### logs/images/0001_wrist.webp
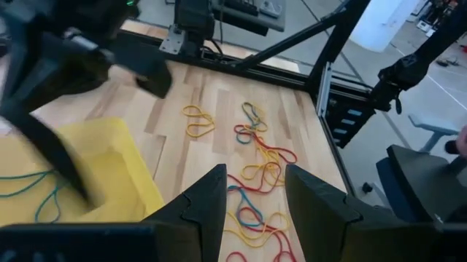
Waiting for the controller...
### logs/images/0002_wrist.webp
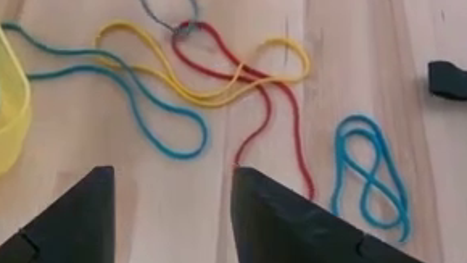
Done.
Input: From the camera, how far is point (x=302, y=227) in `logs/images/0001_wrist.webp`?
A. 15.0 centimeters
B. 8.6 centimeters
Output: B
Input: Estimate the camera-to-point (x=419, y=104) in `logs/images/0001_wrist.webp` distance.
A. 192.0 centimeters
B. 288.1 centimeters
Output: B
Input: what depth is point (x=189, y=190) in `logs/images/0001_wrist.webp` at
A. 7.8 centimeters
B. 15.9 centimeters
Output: A
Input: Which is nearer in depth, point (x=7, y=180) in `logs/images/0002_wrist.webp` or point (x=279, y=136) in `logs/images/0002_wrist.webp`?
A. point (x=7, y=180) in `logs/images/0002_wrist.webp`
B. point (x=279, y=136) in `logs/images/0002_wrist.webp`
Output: A
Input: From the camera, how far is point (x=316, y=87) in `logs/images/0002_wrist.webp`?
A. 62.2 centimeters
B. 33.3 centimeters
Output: B
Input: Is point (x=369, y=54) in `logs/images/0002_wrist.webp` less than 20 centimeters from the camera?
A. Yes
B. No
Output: B
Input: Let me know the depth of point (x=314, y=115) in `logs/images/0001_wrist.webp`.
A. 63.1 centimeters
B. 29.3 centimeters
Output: A
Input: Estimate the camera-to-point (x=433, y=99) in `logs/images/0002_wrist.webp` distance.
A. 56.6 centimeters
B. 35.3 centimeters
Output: B
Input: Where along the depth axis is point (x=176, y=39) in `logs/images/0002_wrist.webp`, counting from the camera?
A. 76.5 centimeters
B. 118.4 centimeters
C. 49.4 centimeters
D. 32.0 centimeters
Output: D
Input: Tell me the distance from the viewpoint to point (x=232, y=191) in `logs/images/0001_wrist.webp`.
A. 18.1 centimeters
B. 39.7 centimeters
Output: B
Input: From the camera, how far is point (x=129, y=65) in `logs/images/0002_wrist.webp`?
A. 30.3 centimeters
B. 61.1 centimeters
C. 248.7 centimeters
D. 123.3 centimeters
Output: A
